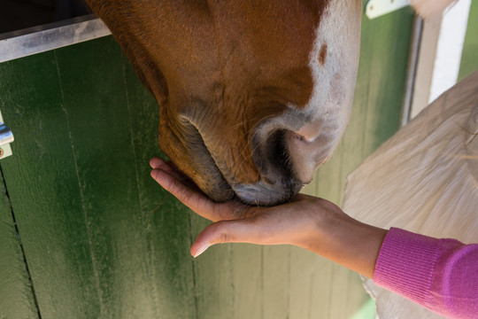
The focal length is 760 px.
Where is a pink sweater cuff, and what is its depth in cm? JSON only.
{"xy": [406, 264], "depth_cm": 87.3}
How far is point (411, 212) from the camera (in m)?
1.149
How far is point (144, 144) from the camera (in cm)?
110.7
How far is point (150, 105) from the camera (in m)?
1.096
